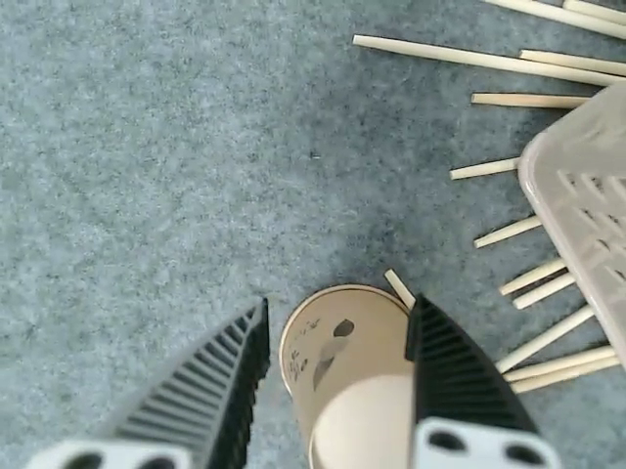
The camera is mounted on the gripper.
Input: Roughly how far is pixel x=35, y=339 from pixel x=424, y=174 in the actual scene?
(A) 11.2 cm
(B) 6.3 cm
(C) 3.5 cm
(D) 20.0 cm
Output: (D) 20.0 cm
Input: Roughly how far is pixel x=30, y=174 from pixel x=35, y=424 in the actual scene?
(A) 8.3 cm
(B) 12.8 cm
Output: (B) 12.8 cm
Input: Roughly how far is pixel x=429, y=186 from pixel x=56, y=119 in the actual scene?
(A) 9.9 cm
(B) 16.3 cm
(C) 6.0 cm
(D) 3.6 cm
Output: (B) 16.3 cm
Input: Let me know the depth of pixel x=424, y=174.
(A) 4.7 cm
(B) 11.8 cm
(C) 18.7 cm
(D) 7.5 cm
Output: (C) 18.7 cm
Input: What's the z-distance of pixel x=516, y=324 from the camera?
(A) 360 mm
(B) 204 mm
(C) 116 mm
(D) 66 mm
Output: (B) 204 mm
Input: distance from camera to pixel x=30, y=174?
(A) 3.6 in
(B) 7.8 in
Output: (B) 7.8 in
